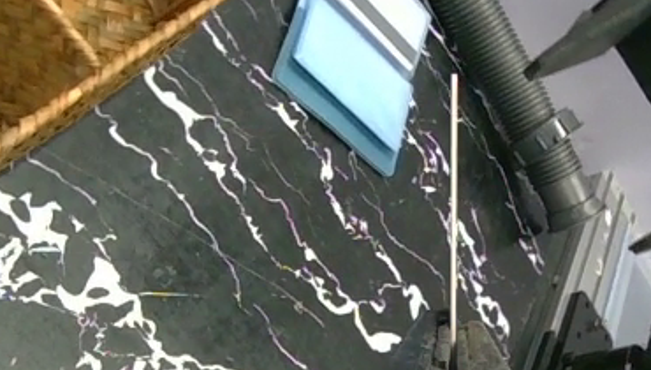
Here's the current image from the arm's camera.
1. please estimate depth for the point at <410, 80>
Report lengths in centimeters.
52.7 cm.
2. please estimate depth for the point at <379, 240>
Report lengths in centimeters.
47.0 cm.
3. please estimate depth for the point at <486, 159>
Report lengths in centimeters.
60.2 cm.
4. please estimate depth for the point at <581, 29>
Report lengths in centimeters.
32.1 cm.
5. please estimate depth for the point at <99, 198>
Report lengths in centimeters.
34.1 cm.
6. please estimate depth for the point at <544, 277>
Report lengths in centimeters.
61.6 cm.
